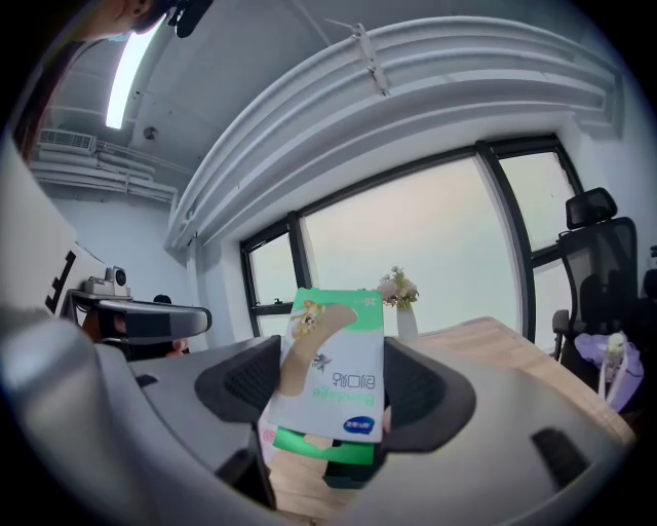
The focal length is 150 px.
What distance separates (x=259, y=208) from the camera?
130.6cm

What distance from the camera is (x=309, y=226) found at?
1.463 meters

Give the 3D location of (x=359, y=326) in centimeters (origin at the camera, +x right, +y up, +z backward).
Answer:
(1.8, -4.1, -9.6)

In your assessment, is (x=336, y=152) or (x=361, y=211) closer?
(x=336, y=152)

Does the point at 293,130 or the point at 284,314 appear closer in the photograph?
the point at 293,130

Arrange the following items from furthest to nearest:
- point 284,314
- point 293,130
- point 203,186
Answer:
point 284,314 → point 203,186 → point 293,130

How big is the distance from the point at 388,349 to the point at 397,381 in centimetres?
1.9

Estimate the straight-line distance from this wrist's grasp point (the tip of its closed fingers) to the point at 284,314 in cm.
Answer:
161.9

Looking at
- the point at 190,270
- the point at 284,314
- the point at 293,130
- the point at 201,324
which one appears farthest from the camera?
the point at 190,270

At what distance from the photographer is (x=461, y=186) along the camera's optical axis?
84.9 cm

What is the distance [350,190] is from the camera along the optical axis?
1197 millimetres

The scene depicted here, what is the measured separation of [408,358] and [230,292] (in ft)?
6.621

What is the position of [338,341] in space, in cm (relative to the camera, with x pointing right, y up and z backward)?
(0.4, -5.0, -9.2)

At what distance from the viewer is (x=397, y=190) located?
3.529 feet

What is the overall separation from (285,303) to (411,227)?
1.356 meters

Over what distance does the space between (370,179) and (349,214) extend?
328mm

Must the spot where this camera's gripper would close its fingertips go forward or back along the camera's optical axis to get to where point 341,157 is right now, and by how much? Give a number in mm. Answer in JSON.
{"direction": "forward", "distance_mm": 814}

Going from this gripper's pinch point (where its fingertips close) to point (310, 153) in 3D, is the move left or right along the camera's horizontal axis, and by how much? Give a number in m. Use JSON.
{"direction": "left", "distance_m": 0.152}

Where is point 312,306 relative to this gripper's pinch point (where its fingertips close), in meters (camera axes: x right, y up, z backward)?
(-0.006, 0.022, 0.000)

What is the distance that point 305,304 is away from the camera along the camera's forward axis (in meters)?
0.108

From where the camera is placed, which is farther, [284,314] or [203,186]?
[284,314]

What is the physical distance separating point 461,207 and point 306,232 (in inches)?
50.96

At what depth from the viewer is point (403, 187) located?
3.454 ft

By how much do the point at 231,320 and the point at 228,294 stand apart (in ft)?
0.985

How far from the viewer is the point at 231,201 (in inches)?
54.30

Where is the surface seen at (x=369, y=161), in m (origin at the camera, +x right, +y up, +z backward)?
(0.252, 0.685, -0.925)

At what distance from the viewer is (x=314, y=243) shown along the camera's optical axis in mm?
1436
